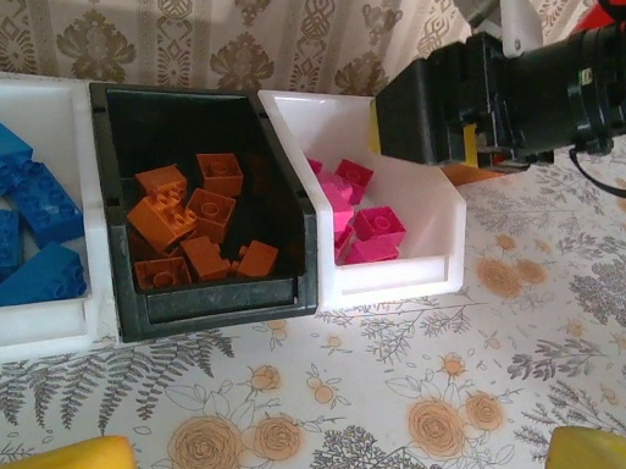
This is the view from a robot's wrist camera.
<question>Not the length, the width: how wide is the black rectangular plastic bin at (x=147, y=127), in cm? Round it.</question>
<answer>Probably around 12cm.</answer>
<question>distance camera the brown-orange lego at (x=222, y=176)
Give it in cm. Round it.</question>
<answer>Estimated at 38cm.</answer>
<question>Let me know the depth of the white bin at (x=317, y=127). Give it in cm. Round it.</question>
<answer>Roughly 41cm from the viewpoint.</answer>
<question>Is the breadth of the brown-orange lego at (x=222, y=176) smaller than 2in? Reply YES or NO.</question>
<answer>YES</answer>
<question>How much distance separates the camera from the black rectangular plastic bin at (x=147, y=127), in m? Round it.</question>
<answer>0.35m, roughly.</answer>
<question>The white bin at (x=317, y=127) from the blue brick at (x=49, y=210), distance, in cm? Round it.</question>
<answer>Around 22cm, point to point.</answer>
